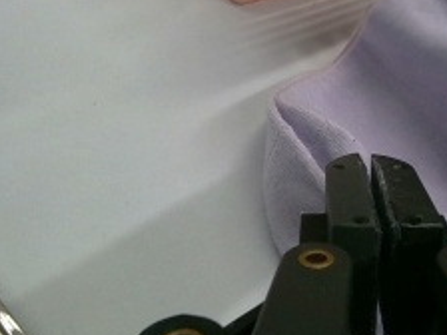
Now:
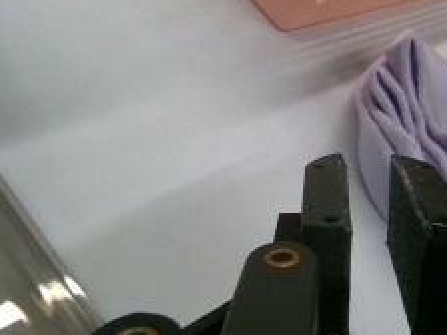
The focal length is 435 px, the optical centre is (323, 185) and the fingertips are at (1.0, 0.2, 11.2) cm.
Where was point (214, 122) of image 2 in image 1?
[160, 105]
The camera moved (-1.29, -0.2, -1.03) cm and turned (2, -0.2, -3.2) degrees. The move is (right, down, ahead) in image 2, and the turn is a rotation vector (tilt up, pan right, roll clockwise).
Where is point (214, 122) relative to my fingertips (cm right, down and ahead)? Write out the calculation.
Same point in image 1: (160, 105)
Lens distortion: small
With the camera's turn undone = (160, 105) rotated by (-2, 0.2, 3.2) degrees = (167, 112)
Disparity in x = 167 - 214 = -47 px
Pixels from centre = 167 - 323 = -156 px
Depth = (focal length * move right - pixels from centre * move ahead) / disparity = (435 * (-1.29) - (-156) * (-1.03)) / (-47) = (-561.15 - 160.68) / (-47) = -721.83 / (-47) = 15.4 cm
Right of the camera = (x - centre x) * depth / focal length = (214 - 323) * 15.4 / 435 = -3.9 cm
Down from the camera = (y - centre y) * depth / focal length = (122 - 185) * 15.4 / 435 = -2.2 cm
Offset = (right, down, depth) - fingertips = (-3.9, -2.2, 15.4) - (1.0, 0.2, 11.2) = (-4.9, -2.4, 4.2) cm
If I closed now, would that point be between the fingertips? no
